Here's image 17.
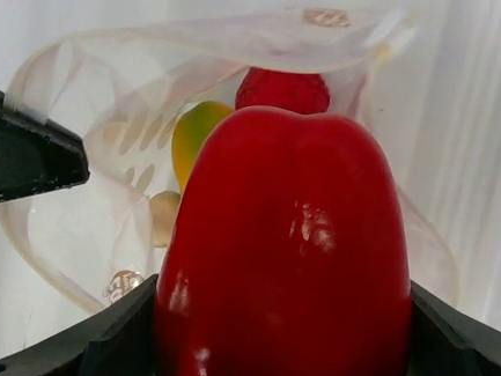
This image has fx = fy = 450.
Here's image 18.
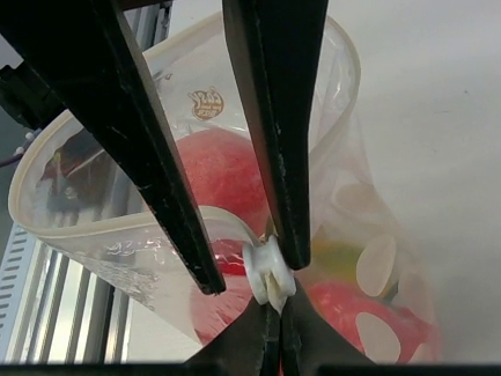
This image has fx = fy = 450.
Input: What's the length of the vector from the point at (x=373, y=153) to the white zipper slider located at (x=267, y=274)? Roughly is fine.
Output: 34cm
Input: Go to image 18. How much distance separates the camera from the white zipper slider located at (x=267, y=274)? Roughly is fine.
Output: 11cm
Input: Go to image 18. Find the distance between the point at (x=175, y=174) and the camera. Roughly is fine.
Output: 9cm
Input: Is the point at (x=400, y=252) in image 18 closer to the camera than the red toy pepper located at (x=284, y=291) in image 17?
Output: No
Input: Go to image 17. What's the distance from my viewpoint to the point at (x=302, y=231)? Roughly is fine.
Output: 10cm
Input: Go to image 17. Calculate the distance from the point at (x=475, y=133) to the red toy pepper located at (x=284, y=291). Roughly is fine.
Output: 28cm
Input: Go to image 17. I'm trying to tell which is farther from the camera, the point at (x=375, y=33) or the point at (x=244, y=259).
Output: The point at (x=375, y=33)
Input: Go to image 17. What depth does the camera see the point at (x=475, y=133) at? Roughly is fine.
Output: 32cm
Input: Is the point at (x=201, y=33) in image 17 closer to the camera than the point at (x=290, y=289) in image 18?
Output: No
